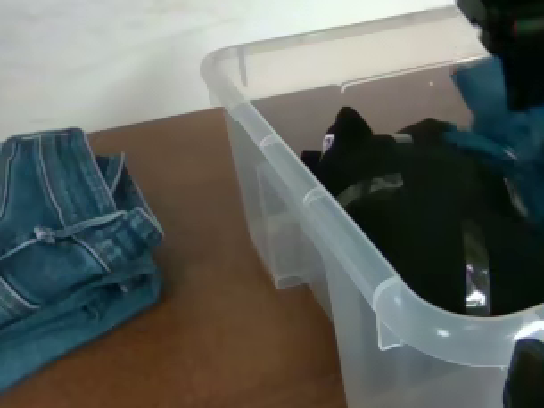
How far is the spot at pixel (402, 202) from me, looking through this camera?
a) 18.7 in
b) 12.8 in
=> b
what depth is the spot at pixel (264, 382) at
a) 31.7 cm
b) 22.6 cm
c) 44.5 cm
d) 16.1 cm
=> a
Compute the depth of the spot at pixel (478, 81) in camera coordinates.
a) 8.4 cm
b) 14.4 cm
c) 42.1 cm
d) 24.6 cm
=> c
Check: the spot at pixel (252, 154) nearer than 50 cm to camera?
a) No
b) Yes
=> b
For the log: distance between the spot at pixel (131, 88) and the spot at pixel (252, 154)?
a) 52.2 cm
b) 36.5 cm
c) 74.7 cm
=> b
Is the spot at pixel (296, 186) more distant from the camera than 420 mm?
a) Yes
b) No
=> b
